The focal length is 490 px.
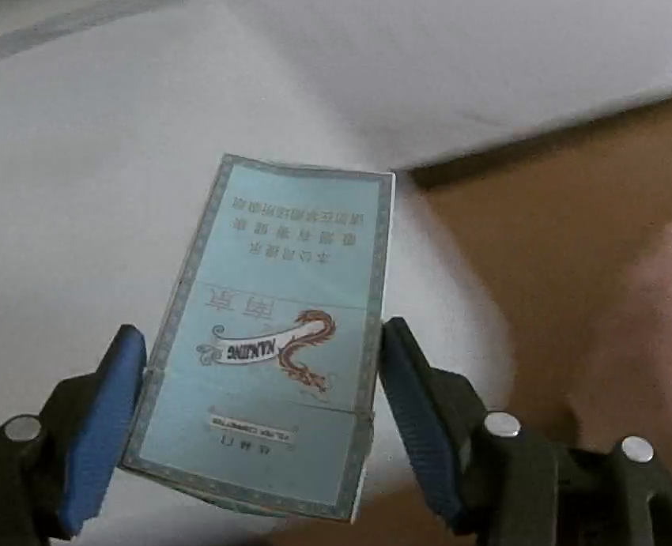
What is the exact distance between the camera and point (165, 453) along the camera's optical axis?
10.7cm

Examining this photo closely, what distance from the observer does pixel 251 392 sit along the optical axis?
117 millimetres

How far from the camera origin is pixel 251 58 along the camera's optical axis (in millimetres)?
286

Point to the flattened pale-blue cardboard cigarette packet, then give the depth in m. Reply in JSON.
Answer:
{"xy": [270, 328], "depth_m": 0.126}

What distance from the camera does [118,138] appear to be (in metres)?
0.239

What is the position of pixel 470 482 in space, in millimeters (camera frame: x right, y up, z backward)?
(24, -36, -75)

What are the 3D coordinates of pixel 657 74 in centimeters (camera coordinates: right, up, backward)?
(105.1, 57.1, -119.4)

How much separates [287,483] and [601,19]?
1.219 meters

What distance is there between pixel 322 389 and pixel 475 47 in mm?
889

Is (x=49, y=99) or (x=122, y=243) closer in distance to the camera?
(x=122, y=243)

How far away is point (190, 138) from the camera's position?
23.8 cm

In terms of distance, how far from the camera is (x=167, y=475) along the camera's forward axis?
0.104 meters

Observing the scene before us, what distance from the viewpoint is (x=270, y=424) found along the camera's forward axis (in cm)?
11.3

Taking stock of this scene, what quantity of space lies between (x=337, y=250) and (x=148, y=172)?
0.132 m

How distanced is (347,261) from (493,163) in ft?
3.607

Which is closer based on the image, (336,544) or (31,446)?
(31,446)

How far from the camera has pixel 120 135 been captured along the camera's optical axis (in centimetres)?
24.1
